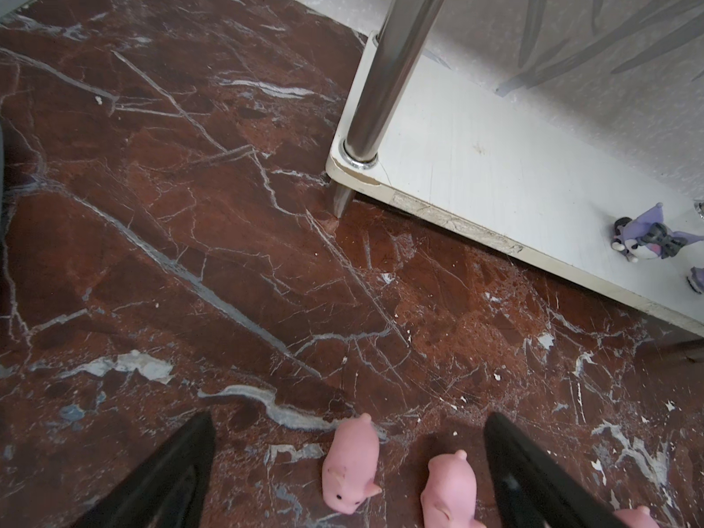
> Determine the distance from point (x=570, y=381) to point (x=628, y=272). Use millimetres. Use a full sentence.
The distance separating point (x=570, y=381) and point (x=628, y=272) is roughly 109 mm.
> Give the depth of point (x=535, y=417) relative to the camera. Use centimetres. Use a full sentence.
In camera coordinates, point (x=535, y=417) has a depth of 25.3 cm.
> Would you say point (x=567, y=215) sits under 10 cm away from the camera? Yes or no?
No.
